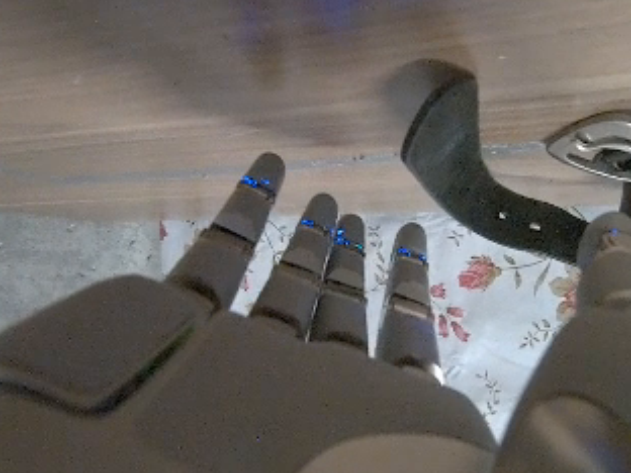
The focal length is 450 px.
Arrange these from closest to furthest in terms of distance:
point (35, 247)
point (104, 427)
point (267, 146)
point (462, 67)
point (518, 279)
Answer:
point (104, 427) < point (462, 67) < point (267, 146) < point (518, 279) < point (35, 247)

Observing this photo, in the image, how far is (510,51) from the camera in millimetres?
125

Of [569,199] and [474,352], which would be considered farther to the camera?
[474,352]

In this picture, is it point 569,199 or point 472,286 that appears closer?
point 569,199

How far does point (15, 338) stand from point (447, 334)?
0.490 m

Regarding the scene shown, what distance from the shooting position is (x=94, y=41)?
13.5 cm

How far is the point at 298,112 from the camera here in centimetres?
18.7

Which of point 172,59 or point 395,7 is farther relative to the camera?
point 172,59

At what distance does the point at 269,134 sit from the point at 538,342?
1.281 ft

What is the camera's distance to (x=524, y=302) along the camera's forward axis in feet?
1.545

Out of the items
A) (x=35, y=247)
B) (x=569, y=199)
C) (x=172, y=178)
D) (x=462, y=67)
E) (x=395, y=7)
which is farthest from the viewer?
(x=35, y=247)

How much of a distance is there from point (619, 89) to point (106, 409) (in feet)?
0.571

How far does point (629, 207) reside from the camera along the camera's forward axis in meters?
0.249

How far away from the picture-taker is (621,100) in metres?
0.157

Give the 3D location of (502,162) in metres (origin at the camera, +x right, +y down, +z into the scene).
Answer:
(0.113, -0.041, 0.258)

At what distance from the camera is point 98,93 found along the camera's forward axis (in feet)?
0.580

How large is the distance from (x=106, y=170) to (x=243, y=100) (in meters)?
0.183

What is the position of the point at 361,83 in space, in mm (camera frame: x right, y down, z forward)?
(17, -49, 155)

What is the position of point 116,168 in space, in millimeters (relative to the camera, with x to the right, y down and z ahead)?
(-128, -41, 313)

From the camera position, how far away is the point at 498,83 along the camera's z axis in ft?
0.486

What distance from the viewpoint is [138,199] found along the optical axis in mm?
459

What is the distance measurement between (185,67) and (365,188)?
235 millimetres

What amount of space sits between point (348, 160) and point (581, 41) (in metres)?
0.157
